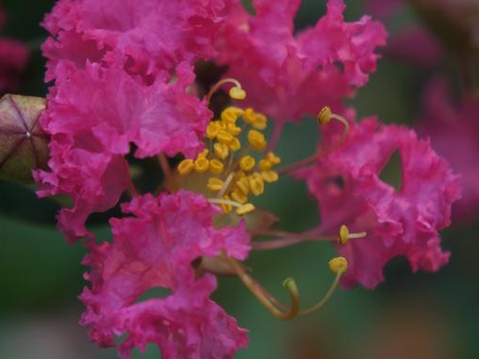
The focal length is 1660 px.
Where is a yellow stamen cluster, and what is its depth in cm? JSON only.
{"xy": [234, 160], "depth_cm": 14.4}
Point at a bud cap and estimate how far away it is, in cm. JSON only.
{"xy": [14, 138], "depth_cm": 13.1}
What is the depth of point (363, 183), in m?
0.14
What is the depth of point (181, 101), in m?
0.13
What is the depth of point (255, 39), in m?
0.14
